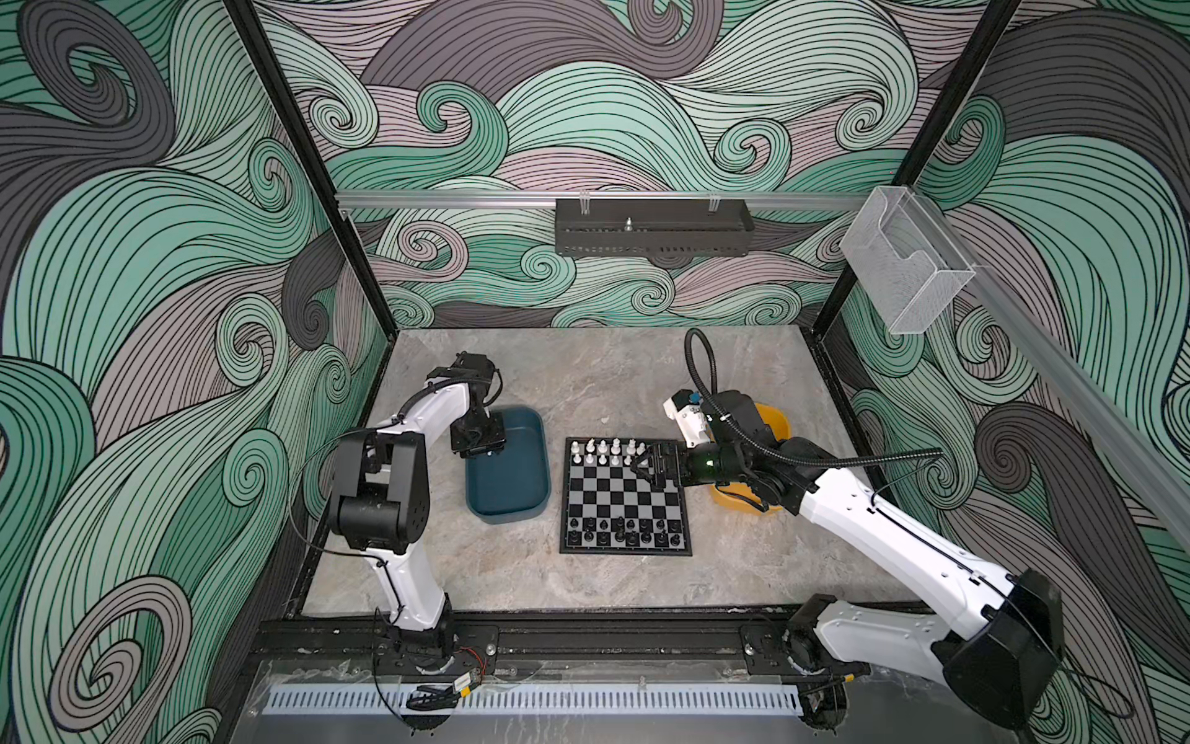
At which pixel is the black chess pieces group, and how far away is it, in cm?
(617, 531), 85.0 cm
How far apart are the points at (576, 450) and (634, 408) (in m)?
0.196
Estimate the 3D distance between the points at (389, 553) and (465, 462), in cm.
38.5
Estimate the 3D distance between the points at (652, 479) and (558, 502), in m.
0.310
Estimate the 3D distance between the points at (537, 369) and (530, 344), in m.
0.098
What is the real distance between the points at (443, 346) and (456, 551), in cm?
56.5
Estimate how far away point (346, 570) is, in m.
0.840
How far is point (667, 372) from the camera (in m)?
1.159
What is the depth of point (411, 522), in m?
0.503
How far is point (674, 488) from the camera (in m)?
0.925
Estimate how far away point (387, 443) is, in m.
0.531
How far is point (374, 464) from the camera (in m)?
0.538
